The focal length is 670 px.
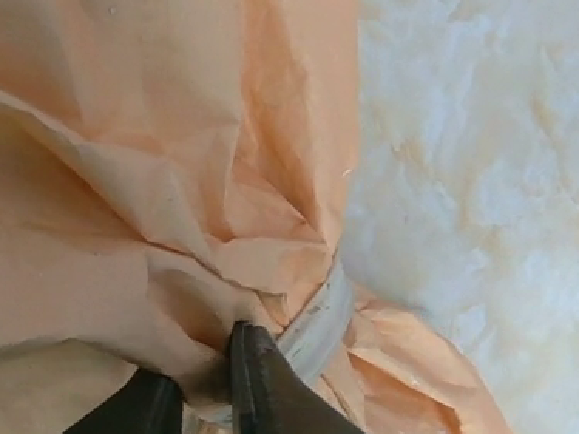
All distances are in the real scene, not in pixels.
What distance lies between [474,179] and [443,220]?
22 mm

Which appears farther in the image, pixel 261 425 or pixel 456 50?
pixel 456 50

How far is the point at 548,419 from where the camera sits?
0.300 m

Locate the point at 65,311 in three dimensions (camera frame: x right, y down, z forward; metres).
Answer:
(-0.043, 0.018, 0.123)

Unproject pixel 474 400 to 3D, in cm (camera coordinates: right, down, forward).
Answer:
(6.8, 6.8, 25.1)

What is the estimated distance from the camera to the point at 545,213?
11.62 inches

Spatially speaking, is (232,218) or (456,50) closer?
(232,218)

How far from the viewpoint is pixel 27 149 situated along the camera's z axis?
5.30 inches

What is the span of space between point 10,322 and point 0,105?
45mm

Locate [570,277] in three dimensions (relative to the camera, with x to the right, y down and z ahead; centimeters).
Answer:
(12.2, 2.7, 30.5)

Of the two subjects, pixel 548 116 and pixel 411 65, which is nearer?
pixel 411 65

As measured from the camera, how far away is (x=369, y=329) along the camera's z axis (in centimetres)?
22.4

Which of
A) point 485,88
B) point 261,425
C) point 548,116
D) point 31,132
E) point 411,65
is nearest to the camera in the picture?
point 261,425

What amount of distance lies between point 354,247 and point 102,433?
0.166 metres

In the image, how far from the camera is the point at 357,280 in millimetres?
243

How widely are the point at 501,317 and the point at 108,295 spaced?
0.199 m

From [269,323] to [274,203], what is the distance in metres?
0.029

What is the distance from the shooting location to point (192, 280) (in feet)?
0.435

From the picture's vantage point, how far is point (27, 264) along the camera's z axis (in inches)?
4.97

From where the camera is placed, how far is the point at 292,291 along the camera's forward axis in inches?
5.99

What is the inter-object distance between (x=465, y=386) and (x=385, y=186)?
7.9 centimetres

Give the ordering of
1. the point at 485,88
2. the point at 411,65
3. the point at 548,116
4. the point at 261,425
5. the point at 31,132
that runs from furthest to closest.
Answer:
1. the point at 548,116
2. the point at 485,88
3. the point at 411,65
4. the point at 31,132
5. the point at 261,425

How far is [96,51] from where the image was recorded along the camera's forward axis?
0.144m
